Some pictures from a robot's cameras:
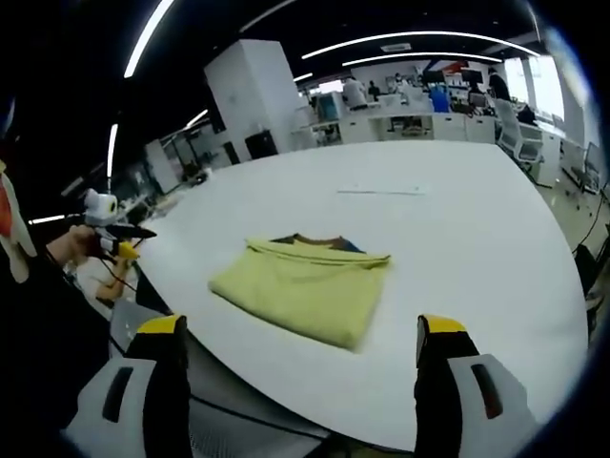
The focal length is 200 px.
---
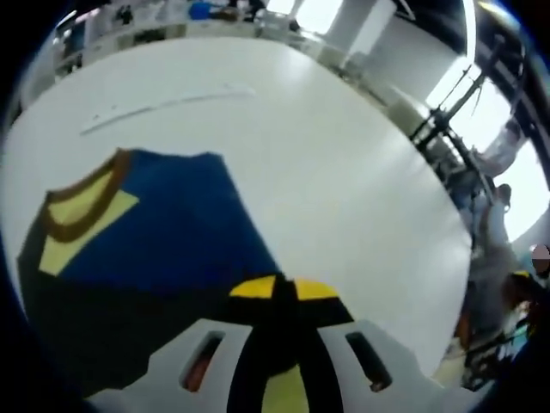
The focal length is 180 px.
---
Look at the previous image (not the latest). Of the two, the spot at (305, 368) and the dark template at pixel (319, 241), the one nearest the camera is the spot at (305, 368).
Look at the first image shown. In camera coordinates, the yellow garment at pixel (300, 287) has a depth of 37 centimetres.
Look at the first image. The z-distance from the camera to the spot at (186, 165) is 569 centimetres.
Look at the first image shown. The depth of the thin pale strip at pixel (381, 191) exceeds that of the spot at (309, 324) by 27 centimetres.
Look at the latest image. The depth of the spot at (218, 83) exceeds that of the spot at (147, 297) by 17 centimetres.
